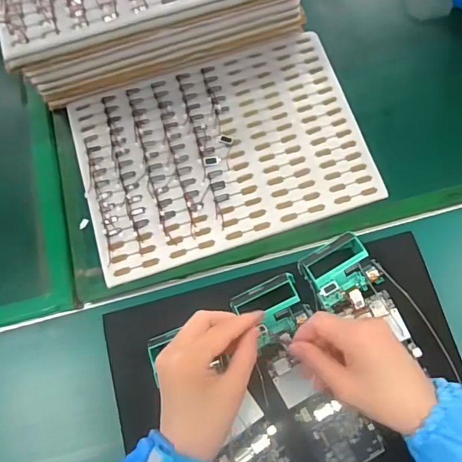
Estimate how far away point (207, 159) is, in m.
0.516
